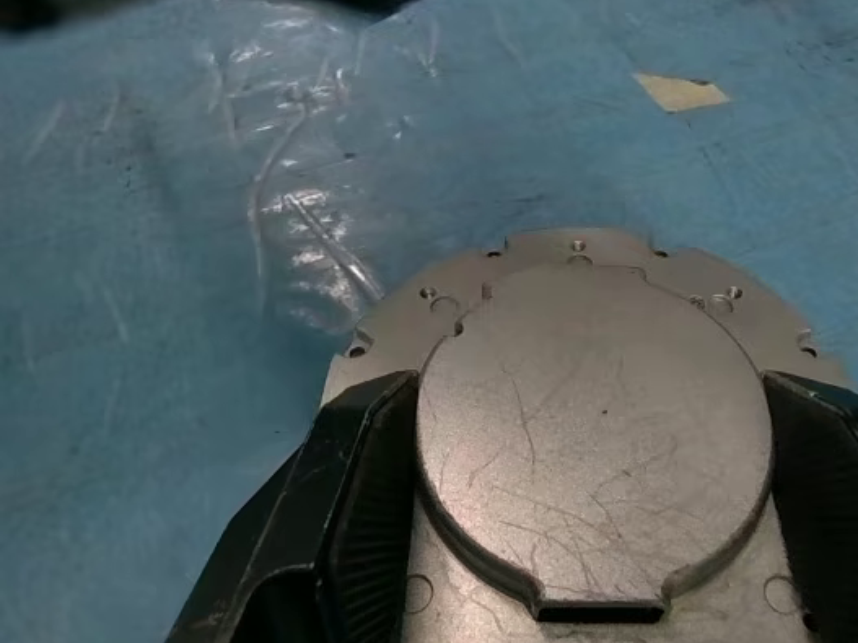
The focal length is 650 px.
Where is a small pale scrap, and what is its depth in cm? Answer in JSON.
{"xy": [674, 93], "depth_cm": 23.2}
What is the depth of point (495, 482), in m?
0.084
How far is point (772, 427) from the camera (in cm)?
9.4
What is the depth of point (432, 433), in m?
0.088
